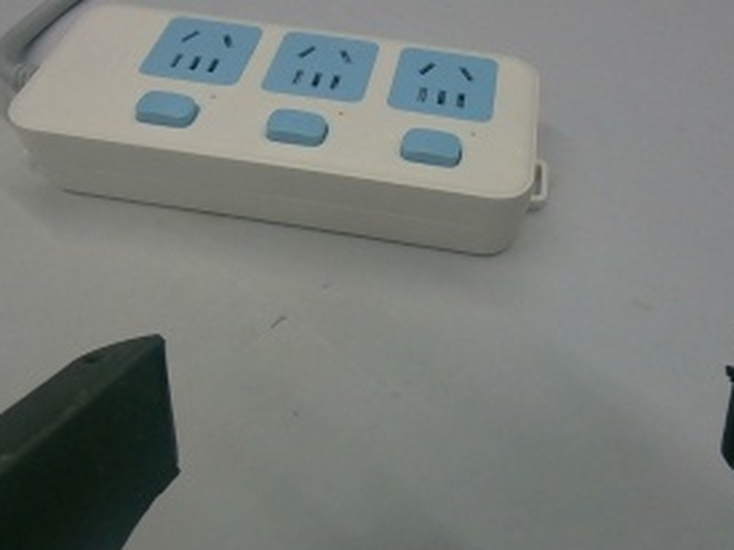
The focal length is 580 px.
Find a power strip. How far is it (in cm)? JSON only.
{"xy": [332, 132], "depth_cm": 18.0}
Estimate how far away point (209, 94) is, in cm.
18.7
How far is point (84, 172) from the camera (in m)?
0.189
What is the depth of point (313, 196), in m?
0.181
